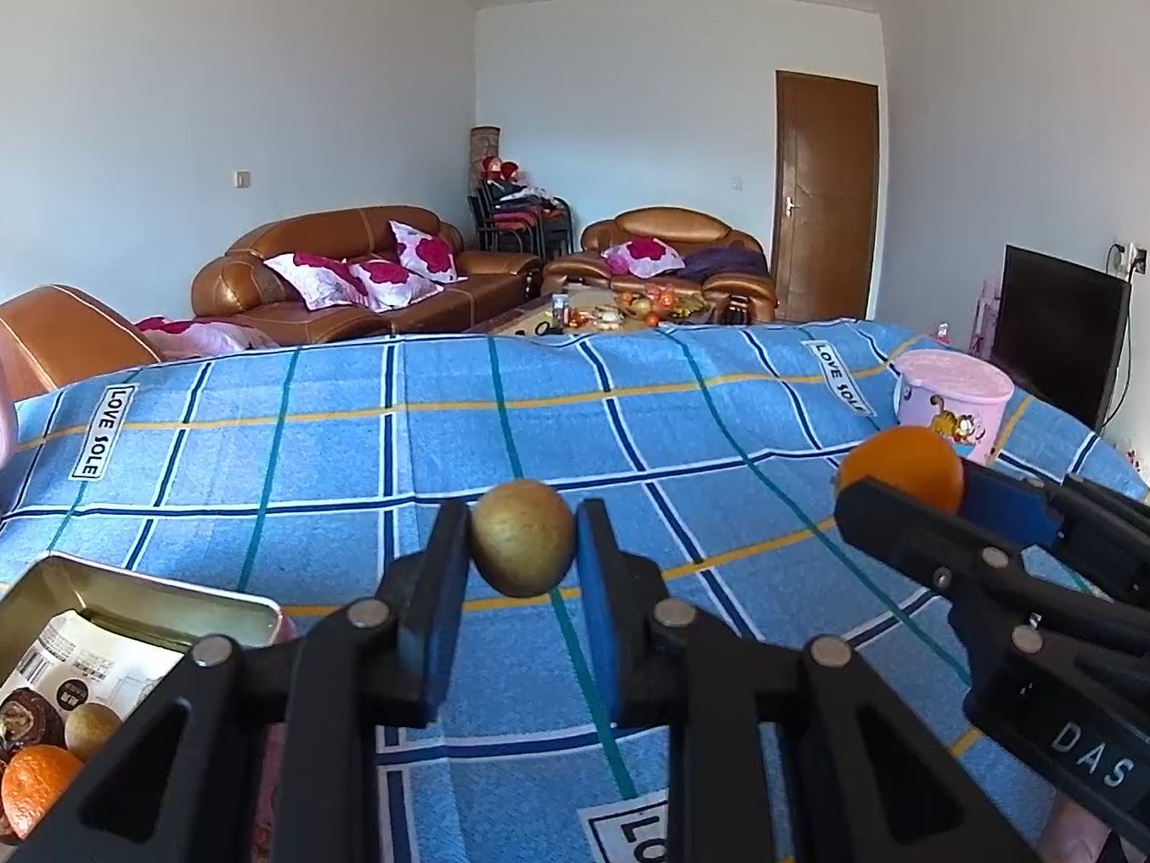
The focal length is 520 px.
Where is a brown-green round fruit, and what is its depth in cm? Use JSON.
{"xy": [520, 521], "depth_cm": 10.9}
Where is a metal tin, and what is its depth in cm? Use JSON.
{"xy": [152, 610], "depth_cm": 16.9}
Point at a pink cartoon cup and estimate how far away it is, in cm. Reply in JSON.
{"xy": [954, 395], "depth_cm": 26.1}
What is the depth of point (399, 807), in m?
0.126
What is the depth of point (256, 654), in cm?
7.0
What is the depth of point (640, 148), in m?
3.851
